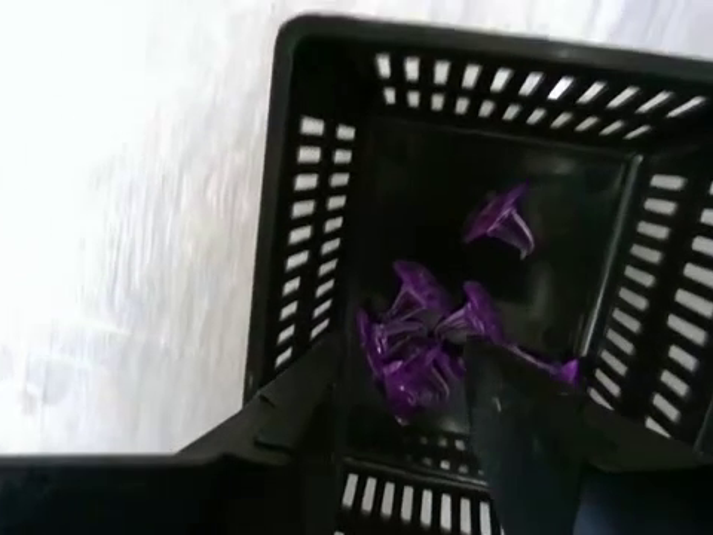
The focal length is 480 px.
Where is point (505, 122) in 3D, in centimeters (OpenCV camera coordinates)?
(4.4, -4.3, 14.2)

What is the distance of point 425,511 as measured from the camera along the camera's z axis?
0.554 ft

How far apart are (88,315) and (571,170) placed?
0.608ft

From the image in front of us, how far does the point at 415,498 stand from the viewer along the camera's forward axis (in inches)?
6.67

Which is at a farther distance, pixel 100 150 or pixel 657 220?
pixel 100 150

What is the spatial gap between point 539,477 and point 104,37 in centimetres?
18.3

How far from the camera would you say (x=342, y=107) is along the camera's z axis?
0.428 feet

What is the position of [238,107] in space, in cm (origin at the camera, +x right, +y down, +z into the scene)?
(-4.0, -5.4, 16.3)

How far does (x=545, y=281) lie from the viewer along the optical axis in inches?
6.14

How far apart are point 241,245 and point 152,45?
73 mm

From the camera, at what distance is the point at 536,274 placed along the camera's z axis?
6.14 inches

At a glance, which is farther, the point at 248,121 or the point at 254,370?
the point at 248,121

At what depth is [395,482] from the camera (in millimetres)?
176

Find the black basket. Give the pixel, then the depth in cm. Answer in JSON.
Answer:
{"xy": [330, 223], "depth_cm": 14.7}

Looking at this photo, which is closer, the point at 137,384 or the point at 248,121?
the point at 248,121

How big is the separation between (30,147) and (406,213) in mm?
141

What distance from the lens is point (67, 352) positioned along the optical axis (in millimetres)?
198

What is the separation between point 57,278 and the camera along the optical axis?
7.50 inches
